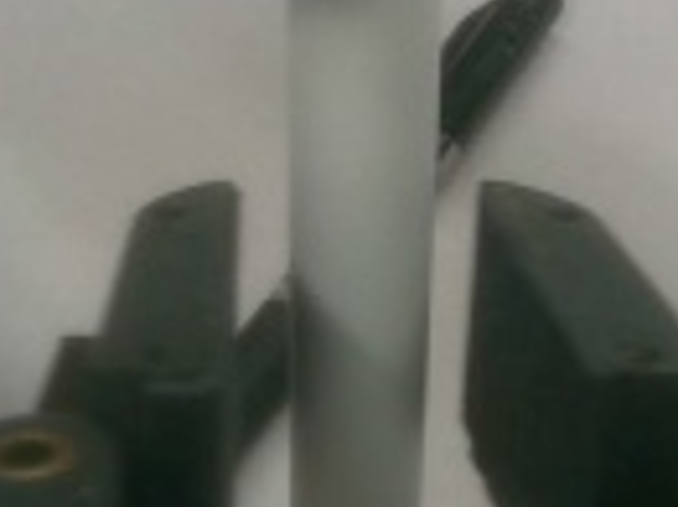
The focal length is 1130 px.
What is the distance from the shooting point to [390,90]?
3.15 inches

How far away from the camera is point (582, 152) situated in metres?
0.20

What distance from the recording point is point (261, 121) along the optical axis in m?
0.21

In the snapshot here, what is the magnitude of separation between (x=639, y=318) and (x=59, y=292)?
0.13 m

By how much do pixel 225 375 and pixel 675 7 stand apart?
0.579 feet

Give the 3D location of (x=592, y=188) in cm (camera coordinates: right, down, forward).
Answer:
(4.3, -1.1, 19.5)

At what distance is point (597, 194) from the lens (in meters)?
0.19

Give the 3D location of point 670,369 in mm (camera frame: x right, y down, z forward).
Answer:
(20, 7, 71)

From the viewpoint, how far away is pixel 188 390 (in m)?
0.07

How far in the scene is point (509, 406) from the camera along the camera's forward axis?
84 mm

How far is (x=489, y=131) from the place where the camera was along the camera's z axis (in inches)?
8.06

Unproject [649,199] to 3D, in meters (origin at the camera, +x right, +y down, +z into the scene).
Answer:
(0.052, -0.009, 0.193)

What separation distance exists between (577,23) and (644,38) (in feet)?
0.04

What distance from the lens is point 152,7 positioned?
0.764 feet

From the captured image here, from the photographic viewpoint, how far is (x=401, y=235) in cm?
8.3
